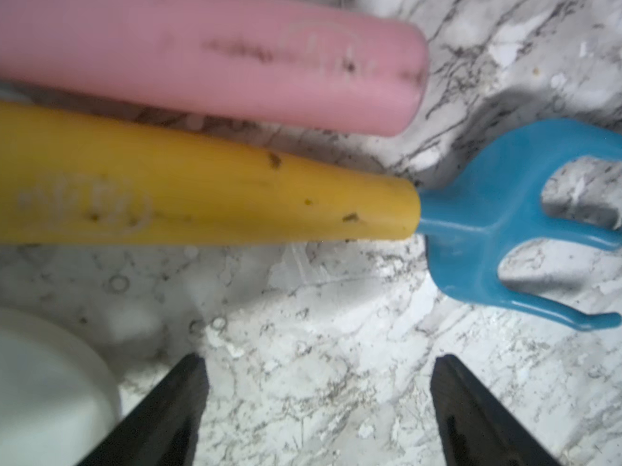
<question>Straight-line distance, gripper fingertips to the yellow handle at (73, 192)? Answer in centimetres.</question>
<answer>About 7.7 centimetres from the yellow handle at (73, 192).</answer>
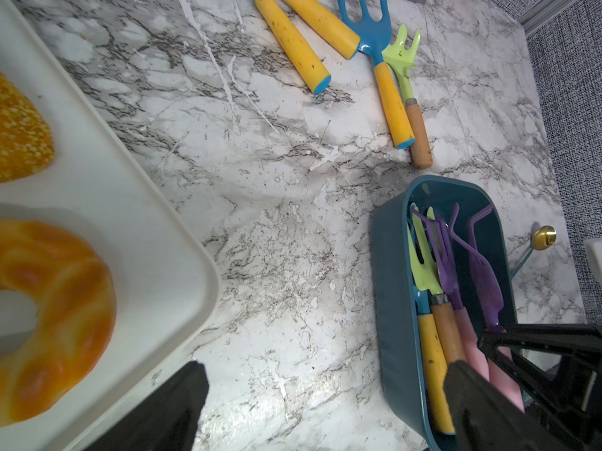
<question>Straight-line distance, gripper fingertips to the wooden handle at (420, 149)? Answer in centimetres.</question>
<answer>About 29.7 centimetres from the wooden handle at (420, 149).</answer>
